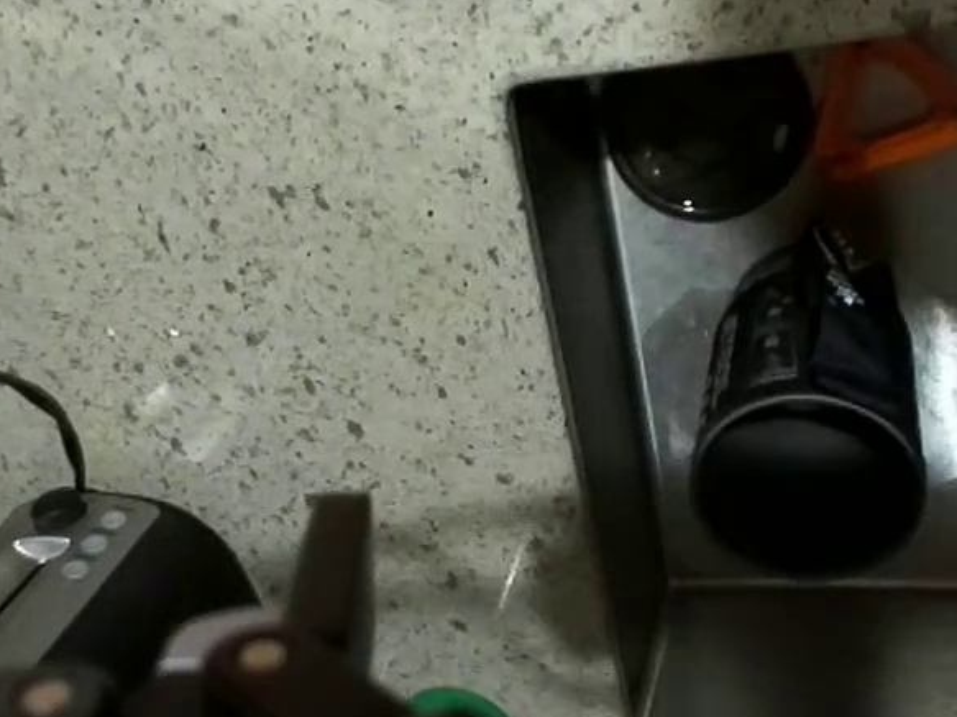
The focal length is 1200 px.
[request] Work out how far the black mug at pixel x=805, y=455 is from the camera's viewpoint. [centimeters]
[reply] About 54.3 centimeters.
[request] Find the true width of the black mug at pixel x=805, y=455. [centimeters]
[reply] About 9.9 centimeters across.
